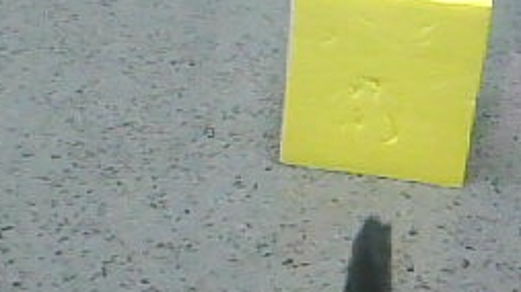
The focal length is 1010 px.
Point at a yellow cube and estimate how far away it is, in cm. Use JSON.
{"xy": [392, 17], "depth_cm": 30.1}
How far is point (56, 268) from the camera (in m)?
0.263
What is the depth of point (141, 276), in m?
0.263
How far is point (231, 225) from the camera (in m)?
0.290
